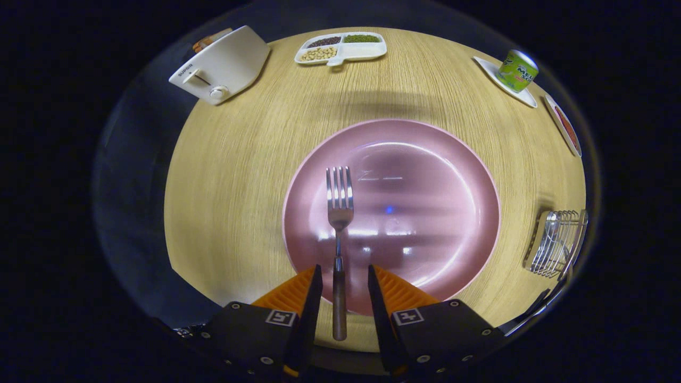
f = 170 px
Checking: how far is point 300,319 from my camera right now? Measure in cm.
about 6.7 centimetres
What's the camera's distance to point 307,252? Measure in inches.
about 6.8 inches
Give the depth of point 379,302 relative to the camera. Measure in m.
about 0.088 metres
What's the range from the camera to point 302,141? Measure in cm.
about 20.1 centimetres
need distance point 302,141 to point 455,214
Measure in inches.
about 7.9 inches
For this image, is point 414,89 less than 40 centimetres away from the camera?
yep
